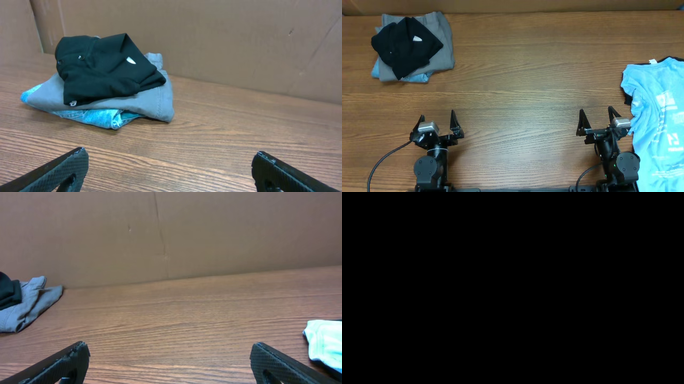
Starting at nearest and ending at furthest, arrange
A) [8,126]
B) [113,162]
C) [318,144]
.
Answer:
1. [113,162]
2. [8,126]
3. [318,144]

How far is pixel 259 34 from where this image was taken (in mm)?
509

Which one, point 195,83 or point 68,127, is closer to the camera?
point 68,127

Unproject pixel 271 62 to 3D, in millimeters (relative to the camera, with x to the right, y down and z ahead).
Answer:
(321, -107, 553)

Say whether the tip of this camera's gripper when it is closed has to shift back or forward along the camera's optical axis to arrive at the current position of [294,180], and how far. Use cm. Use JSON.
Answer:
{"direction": "back", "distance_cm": 3.1}

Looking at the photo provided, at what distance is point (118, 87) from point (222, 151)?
0.779 feet

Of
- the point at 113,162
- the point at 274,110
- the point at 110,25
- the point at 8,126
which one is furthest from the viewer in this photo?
the point at 110,25

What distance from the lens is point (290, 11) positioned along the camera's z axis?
46.5 centimetres

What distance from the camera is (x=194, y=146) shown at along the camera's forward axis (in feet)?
1.11

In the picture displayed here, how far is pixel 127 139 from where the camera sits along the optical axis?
13.01 inches

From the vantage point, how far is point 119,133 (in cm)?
34.0

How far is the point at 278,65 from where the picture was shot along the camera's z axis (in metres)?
0.56

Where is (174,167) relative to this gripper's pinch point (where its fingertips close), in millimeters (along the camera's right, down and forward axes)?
(6, 86, 195)

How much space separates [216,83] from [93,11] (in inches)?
18.50

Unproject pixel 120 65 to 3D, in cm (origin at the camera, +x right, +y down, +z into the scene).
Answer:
(-11.0, -6.8, 37.6)

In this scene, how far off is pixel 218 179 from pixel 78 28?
62.0cm

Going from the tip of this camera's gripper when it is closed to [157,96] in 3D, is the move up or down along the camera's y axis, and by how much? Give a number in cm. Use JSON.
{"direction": "up", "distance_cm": 3.4}

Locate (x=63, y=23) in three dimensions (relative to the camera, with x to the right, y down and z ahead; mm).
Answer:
(-371, -250, 588)

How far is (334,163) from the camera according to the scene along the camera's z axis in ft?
1.15

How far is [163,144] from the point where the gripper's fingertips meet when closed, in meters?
0.24

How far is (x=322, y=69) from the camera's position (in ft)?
1.79

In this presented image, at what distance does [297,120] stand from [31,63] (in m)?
0.82

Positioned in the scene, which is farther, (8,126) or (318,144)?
(318,144)

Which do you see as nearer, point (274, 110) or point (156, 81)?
point (156, 81)

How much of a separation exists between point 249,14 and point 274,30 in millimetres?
89

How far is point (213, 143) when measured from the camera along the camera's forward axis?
1.154 ft

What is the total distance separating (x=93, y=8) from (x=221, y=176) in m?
0.58
